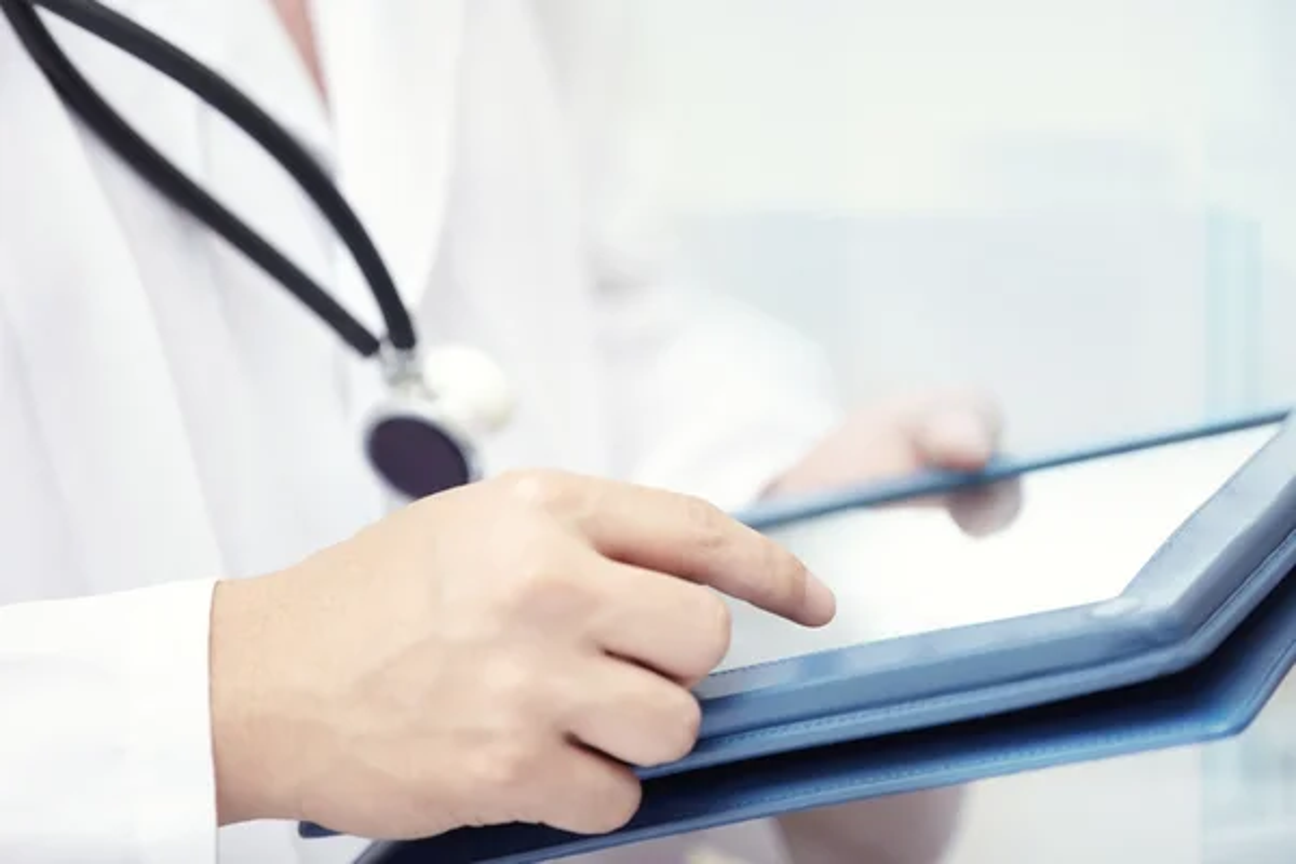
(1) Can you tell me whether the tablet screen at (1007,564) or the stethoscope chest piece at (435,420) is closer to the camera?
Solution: tablet screen
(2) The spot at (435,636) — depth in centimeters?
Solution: 49.7
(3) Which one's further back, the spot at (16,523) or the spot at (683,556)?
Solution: spot at (16,523)
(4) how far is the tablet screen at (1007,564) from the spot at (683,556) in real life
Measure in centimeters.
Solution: 10.8
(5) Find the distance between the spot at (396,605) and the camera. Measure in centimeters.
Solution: 50.3
